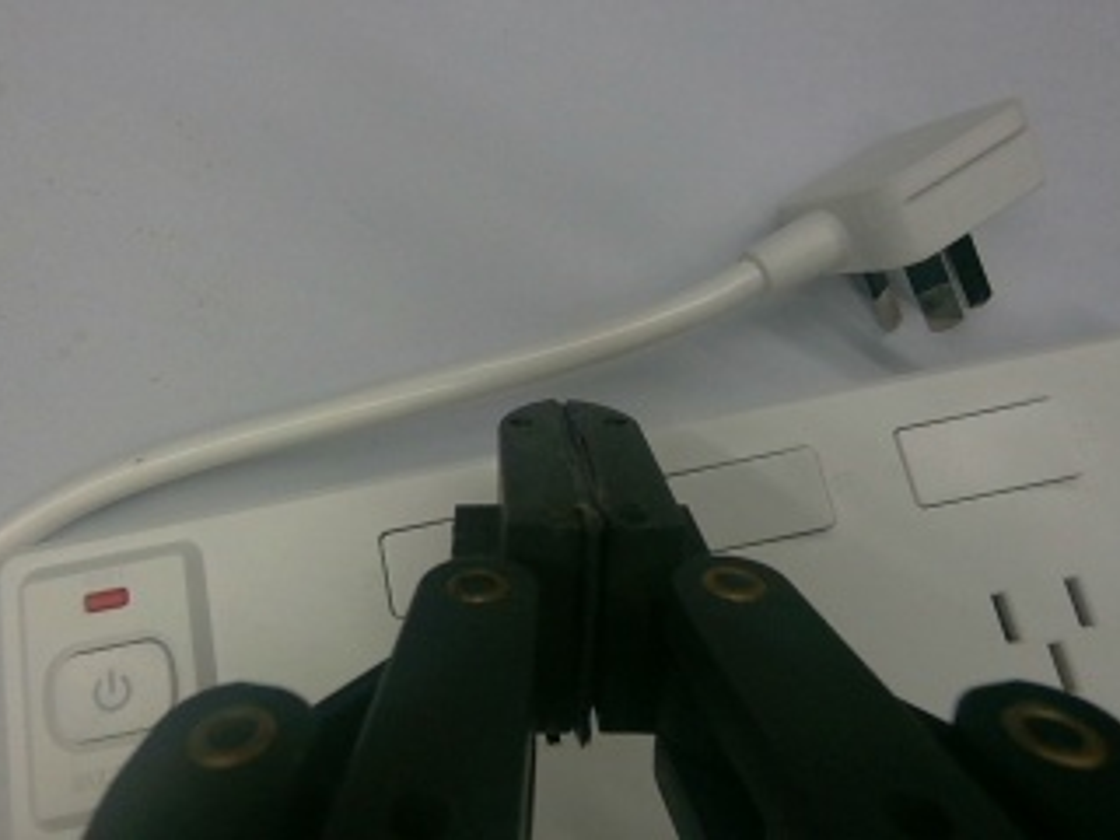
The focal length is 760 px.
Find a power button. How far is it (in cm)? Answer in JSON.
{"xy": [113, 691], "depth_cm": 11.6}
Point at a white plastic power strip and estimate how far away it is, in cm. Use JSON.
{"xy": [988, 505], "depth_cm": 12.3}
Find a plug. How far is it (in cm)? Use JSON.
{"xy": [936, 180], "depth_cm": 12.4}
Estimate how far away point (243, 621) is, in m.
0.120
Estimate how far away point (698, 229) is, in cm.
16.3
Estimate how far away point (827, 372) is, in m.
0.155
